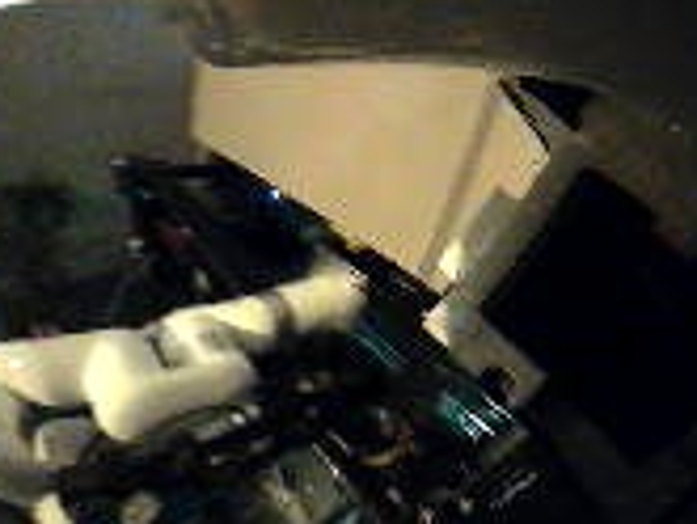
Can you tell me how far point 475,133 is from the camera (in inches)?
13.25

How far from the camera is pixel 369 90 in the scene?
0.424 meters

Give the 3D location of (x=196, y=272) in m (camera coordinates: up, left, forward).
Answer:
(-0.021, 0.381, 0.756)

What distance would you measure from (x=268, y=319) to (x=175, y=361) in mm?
152

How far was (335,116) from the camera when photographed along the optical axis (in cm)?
47.6

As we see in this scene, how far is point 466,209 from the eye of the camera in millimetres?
362

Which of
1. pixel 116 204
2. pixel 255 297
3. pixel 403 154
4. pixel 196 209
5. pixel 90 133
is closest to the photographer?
pixel 403 154

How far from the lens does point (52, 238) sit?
1.763 metres

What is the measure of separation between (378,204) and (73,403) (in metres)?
0.476

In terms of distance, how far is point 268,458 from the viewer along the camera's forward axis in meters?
0.626

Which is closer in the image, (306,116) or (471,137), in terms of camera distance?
(471,137)

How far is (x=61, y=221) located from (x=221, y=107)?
1.969m

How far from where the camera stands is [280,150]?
0.584 m

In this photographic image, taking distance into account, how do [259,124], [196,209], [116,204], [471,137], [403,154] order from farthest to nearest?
[116,204], [196,209], [259,124], [403,154], [471,137]

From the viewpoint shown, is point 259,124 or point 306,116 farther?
point 259,124

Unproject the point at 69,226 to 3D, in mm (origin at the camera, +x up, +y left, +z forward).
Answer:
(305, 1977, 1812)

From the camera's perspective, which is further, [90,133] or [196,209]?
[90,133]

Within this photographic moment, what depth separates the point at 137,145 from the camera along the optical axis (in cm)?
183.2

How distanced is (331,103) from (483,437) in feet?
1.893

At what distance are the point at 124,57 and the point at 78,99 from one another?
0.354m

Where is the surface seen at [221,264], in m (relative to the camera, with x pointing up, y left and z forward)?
(-0.001, 0.262, 0.637)

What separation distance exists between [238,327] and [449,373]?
33.4 cm

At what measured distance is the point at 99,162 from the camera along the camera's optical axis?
5.606 feet
